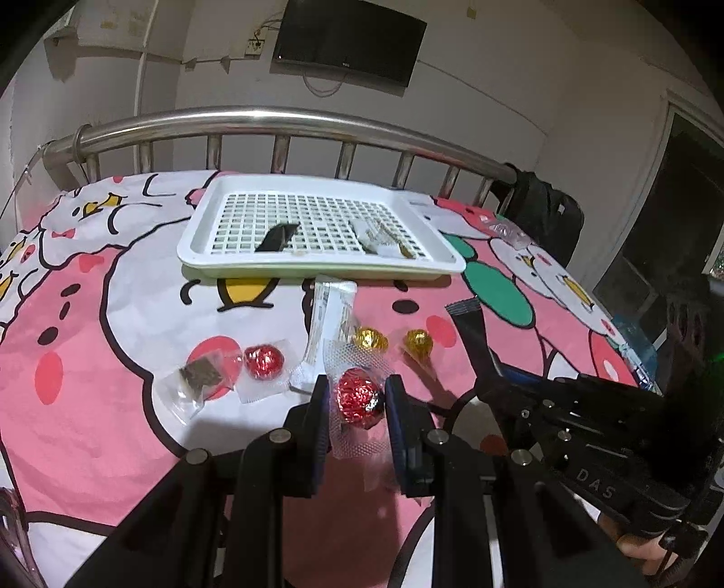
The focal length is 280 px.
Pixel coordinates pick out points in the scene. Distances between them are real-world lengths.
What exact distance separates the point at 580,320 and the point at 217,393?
54.8 cm

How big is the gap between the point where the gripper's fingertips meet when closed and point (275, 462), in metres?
0.07

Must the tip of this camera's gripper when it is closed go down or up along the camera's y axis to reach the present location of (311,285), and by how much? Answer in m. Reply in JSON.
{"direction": "up", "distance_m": 0.061}

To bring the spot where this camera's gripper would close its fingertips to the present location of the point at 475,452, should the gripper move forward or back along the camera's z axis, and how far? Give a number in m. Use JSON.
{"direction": "back", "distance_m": 0.061}

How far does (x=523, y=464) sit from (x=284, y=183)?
1.504 ft

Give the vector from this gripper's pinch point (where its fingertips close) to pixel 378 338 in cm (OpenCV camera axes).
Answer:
(1.7, -1.4, 9.3)

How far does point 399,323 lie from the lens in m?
0.27

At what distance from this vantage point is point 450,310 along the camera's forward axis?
0.566ft

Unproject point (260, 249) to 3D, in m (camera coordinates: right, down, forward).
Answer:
(-0.097, -0.063, 0.264)

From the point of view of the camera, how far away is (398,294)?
0.984ft

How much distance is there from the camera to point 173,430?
138mm

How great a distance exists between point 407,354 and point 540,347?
19.5 centimetres

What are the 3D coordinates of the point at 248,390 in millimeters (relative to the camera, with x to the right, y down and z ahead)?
(-75, 54, 177)

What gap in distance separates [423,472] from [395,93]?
1.77 metres

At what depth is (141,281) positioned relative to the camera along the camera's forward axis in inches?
8.32

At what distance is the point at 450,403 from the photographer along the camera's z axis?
210mm

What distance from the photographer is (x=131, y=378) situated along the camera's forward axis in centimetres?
15.0

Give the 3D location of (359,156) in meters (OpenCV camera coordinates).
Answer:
(0.014, -0.920, 1.470)

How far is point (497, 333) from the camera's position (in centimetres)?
29.5

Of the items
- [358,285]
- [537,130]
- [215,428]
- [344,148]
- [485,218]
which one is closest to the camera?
[215,428]

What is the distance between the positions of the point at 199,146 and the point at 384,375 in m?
1.64

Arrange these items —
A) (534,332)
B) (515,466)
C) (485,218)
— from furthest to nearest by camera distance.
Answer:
(485,218)
(534,332)
(515,466)

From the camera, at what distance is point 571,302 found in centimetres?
43.0

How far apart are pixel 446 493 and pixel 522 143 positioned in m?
2.47

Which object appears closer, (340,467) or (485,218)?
(340,467)

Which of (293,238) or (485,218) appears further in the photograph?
(485,218)

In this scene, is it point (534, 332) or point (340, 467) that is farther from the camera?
point (534, 332)
